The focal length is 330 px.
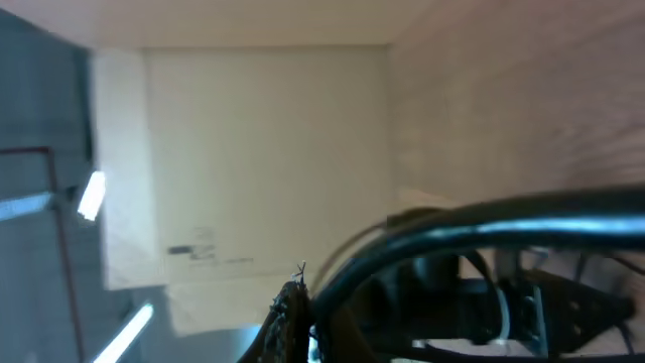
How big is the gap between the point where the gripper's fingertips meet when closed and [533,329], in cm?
27.6

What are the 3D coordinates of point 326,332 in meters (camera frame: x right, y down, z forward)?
(0.001, 0.032, 0.068)

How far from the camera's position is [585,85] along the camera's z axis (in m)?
0.326

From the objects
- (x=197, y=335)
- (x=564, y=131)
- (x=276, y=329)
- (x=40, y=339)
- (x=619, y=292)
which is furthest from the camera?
(x=40, y=339)

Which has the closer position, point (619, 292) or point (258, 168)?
point (619, 292)

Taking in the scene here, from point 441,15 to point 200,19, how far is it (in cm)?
48.2

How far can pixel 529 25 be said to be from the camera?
0.390m

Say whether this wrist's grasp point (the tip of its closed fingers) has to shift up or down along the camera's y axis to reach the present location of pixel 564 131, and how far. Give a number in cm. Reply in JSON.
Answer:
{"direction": "up", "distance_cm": 8.8}

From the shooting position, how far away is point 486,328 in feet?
0.958

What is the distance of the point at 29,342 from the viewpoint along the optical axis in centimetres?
266.8

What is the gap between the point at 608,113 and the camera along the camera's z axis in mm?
305

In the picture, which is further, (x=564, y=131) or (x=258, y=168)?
(x=258, y=168)

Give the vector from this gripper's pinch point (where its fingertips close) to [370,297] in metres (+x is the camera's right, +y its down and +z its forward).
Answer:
(0.048, 0.077, 0.214)

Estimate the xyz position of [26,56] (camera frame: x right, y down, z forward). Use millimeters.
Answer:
(-2340, -983, 2588)

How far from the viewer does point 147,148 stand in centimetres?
92.0

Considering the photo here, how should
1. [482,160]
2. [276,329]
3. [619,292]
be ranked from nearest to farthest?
[276,329]
[619,292]
[482,160]

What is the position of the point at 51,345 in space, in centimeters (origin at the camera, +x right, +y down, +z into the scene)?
(-233.3, 144.0, 282.2)

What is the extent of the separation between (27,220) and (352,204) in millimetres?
3021

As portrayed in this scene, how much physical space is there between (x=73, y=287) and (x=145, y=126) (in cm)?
298.4

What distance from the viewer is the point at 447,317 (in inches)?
11.71

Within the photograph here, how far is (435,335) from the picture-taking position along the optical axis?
0.295m

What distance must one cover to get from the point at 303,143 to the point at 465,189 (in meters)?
0.501

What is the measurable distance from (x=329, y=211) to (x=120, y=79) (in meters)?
0.687

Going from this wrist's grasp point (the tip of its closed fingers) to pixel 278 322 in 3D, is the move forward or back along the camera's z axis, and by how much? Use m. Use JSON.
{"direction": "back", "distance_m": 0.027}

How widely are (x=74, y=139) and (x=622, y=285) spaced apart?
3590mm

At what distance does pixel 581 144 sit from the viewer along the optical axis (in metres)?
0.337

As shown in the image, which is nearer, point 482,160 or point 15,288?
point 482,160
